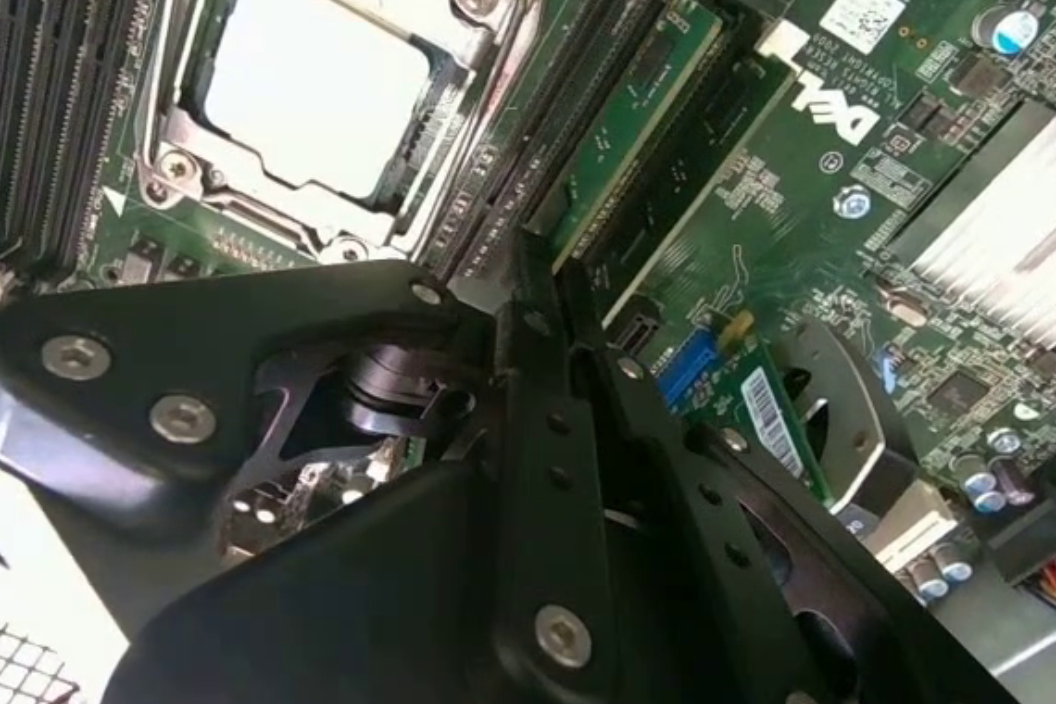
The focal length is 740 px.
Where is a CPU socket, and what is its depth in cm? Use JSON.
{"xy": [341, 45], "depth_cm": 15.6}
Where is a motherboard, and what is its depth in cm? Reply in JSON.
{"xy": [575, 91], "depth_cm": 16.2}
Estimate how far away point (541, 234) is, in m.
0.175
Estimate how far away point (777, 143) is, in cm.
16.5
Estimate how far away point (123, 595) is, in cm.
6.7
